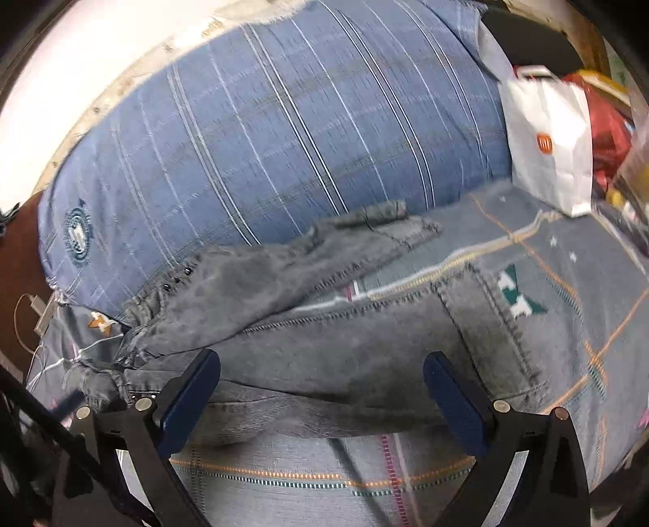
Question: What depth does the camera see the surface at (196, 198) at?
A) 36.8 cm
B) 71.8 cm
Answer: A)

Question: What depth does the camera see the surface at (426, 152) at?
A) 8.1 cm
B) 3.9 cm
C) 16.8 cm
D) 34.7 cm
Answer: D)

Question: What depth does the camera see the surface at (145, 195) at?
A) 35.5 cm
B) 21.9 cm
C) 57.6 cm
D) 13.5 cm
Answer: A)

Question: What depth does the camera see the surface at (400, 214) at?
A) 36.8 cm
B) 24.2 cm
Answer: A)

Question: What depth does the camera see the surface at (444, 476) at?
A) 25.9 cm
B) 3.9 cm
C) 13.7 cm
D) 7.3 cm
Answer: C)

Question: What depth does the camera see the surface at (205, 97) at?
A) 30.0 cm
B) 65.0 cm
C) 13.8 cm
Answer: A)

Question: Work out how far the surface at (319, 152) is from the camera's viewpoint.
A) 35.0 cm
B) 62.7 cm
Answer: A)

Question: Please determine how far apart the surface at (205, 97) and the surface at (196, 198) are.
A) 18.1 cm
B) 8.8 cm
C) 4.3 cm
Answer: A)

